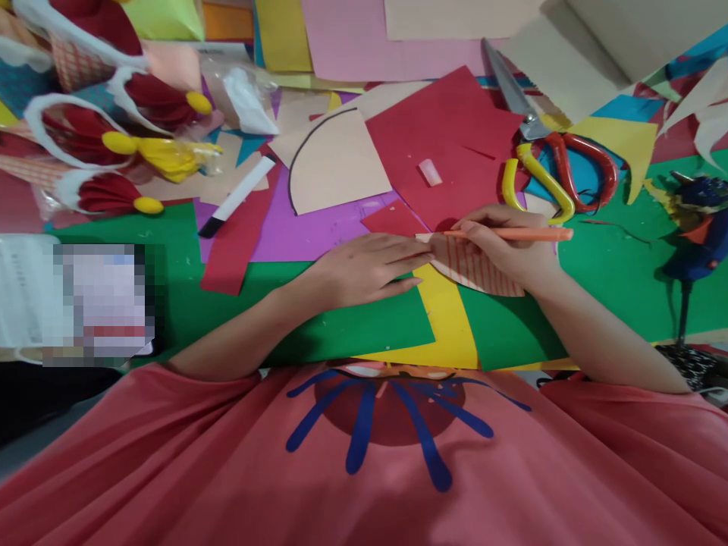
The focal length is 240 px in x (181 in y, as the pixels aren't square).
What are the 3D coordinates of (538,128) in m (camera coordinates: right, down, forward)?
(0.167, -0.183, 0.215)

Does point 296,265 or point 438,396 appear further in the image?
point 296,265

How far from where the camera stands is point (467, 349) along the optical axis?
0.905 feet

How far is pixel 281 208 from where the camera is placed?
0.851ft

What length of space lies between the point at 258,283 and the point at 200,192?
135 mm

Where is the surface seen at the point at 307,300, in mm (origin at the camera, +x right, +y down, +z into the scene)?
(-50, 33, 223)

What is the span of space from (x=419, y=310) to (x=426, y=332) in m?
0.037

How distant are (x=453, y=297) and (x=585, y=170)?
0.706 feet

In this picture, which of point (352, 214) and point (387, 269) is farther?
point (352, 214)

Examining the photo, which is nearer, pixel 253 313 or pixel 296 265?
pixel 253 313

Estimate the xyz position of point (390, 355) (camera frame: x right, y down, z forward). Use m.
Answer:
(0.032, 0.128, 0.280)

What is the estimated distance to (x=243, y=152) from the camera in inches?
9.99

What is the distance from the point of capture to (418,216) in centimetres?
24.4

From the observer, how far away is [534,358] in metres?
0.272

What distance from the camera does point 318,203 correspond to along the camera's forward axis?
253mm

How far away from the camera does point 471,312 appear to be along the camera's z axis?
10.24 inches

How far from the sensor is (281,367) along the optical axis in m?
0.296

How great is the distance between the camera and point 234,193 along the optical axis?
253mm

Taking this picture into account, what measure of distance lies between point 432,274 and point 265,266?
18.0cm

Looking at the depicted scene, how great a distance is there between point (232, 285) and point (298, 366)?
0.141 meters

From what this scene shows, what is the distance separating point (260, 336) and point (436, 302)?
18.1 centimetres
